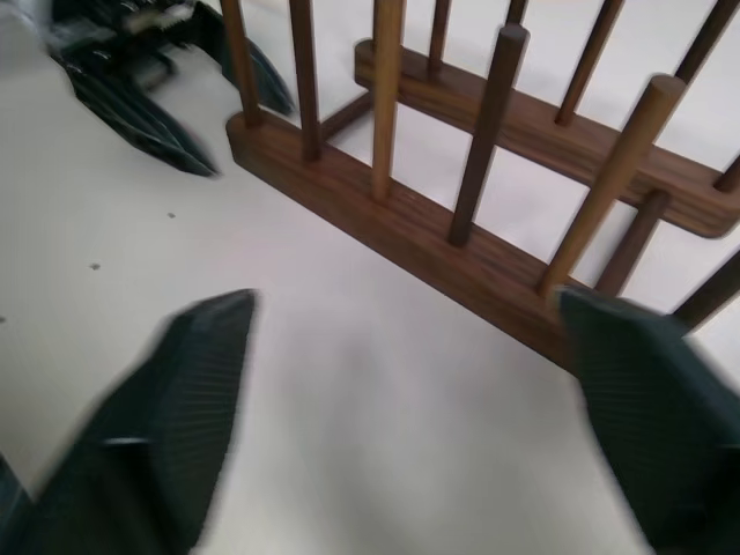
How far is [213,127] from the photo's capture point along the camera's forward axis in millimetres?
244

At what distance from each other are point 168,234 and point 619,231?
0.20 metres

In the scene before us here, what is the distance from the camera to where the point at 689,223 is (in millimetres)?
205

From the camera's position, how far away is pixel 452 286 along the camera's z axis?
7.05 inches

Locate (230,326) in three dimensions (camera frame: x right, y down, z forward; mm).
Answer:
(-26, 9, 88)

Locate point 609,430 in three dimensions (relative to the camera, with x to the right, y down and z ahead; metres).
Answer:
(0.044, 0.027, 0.080)

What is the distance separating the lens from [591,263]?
0.636ft

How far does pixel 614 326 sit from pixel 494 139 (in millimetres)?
80

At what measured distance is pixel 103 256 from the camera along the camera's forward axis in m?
0.19

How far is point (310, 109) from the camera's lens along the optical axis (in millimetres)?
191

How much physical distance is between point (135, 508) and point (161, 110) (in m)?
0.21

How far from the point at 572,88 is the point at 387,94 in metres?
0.12

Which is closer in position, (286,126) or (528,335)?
(528,335)

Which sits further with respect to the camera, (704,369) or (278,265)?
(278,265)

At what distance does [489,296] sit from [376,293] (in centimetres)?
4.4

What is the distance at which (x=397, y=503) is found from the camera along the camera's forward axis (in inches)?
5.42

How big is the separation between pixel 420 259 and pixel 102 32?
0.604 ft

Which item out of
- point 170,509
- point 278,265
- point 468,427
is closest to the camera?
point 170,509

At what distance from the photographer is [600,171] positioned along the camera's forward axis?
131mm

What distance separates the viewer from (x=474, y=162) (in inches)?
5.82

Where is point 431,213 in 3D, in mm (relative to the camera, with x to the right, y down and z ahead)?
(28, -27, 189)

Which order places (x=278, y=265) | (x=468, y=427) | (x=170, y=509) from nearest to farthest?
1. (x=170, y=509)
2. (x=468, y=427)
3. (x=278, y=265)
